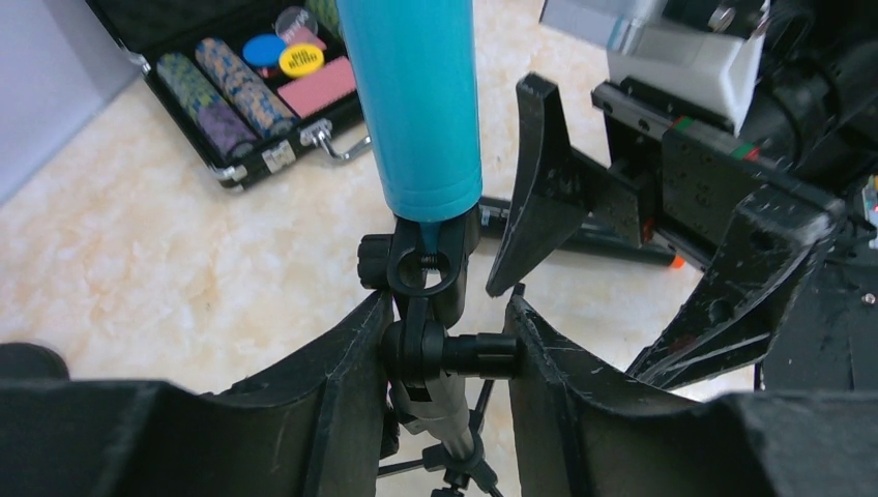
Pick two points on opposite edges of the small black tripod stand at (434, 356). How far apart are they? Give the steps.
Physical span ≈ 2.9 cm
Edges: (382, 362), (517, 348)
Apparent span = √((517 - 382)² + (362 - 348)²) = 136 px
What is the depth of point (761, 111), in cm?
17.6
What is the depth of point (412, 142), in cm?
12.1
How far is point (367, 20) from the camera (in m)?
0.103
